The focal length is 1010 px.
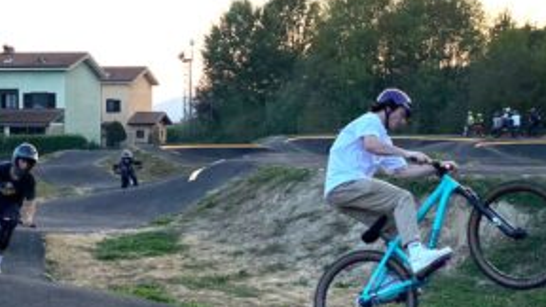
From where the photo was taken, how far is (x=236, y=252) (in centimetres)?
1910

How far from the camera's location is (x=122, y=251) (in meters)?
20.3

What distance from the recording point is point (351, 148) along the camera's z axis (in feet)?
28.0

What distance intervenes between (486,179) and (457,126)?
193ft

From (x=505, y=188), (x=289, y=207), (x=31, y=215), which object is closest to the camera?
(x=505, y=188)

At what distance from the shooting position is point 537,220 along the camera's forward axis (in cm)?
866

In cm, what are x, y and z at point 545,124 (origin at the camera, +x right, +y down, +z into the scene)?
(1906, -205, 6980)

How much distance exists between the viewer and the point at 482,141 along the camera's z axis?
1816 inches

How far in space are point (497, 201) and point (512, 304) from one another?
4.63 meters

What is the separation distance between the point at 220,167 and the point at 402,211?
23069 mm

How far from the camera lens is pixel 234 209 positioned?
2352 centimetres

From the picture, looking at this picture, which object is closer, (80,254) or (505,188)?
(505,188)

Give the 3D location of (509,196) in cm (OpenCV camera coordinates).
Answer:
(209, 38, 883)

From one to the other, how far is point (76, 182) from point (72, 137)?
28.7m

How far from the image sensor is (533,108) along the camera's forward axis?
6631cm

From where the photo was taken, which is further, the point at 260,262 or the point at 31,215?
the point at 260,262

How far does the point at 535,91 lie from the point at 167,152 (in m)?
28.7

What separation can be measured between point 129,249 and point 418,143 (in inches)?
1298

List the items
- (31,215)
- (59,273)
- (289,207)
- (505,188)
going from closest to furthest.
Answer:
(505,188) < (31,215) < (59,273) < (289,207)

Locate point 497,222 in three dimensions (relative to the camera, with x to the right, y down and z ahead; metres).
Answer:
(1.90, 0.59, 8.46)

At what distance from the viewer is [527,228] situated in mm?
8613

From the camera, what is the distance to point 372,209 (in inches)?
338
